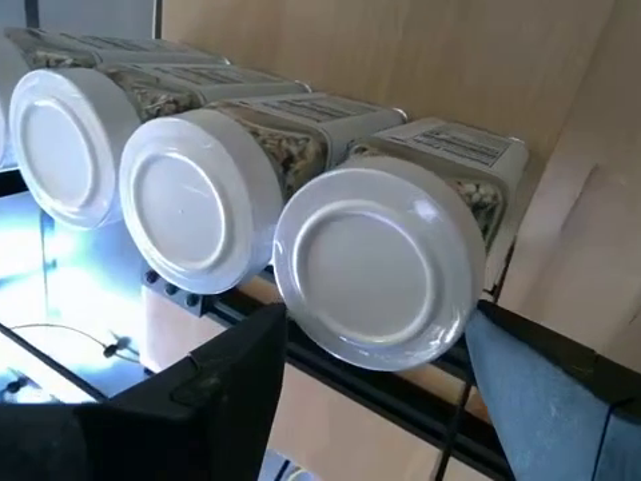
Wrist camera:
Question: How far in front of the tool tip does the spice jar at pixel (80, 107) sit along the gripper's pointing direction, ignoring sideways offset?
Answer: About 0.018 m.

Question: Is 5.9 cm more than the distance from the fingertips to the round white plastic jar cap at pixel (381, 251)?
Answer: yes

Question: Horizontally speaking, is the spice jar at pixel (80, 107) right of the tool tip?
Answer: no

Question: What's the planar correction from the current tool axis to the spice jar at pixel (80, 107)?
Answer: 0.076 m to the left, then 0.051 m up.

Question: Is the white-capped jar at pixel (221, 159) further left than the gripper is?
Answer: yes

